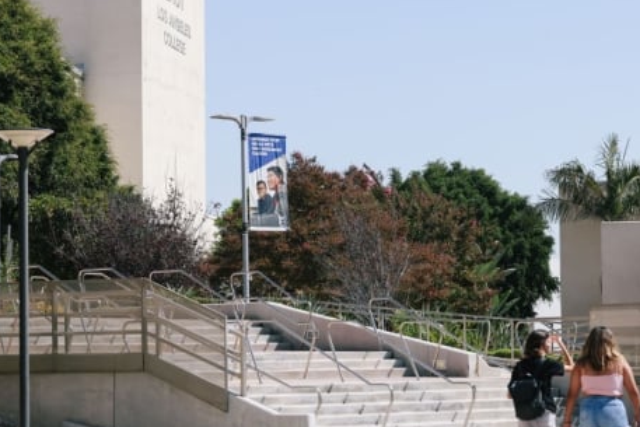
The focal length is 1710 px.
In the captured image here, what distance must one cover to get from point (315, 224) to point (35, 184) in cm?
1055

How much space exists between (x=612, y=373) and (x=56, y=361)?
12008mm

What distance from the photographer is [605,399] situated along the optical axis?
48.0 feet

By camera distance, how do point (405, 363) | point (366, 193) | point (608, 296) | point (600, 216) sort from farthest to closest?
point (600, 216) → point (366, 193) → point (608, 296) → point (405, 363)

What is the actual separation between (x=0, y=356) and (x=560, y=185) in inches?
2129

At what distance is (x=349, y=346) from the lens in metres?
31.1

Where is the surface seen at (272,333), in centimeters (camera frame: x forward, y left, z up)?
(3137, 87, -220)

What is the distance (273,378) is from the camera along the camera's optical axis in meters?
24.8

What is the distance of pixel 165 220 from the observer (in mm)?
53444

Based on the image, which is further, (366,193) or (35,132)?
(366,193)

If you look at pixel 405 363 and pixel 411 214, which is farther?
pixel 411 214

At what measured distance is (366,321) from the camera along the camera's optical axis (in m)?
38.8

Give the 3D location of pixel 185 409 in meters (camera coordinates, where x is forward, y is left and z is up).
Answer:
(23.44, 1.84, -2.68)

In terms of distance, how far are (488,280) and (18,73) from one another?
2372 centimetres

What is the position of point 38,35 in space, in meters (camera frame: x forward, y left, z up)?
(56.65, 9.25, 5.85)

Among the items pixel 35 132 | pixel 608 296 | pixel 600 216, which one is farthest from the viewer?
pixel 600 216

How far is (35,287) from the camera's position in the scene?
84.2ft

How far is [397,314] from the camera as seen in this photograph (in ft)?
117

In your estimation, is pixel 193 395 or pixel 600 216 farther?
pixel 600 216

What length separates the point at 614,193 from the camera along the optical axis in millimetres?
75410

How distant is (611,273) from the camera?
159ft

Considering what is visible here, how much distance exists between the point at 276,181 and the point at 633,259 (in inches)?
547

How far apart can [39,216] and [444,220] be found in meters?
19.8
